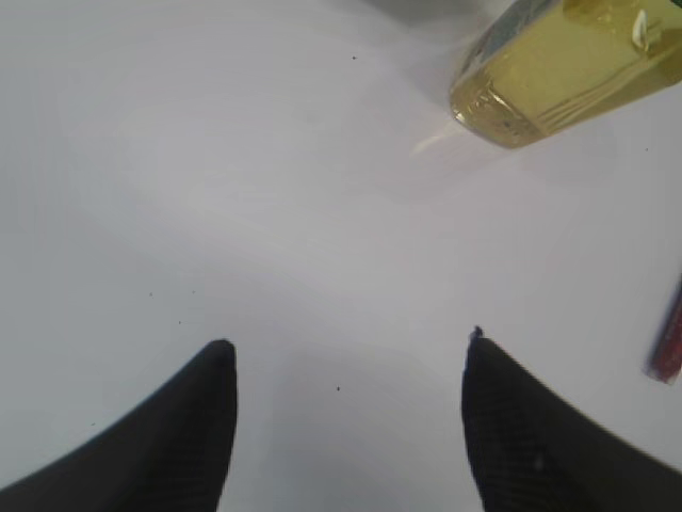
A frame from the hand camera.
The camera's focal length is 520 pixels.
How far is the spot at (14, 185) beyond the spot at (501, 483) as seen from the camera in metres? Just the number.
0.178
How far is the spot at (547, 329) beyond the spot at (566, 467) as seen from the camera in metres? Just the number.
0.242
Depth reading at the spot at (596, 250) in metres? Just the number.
0.322
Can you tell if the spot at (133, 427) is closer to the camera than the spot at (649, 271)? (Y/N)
Y
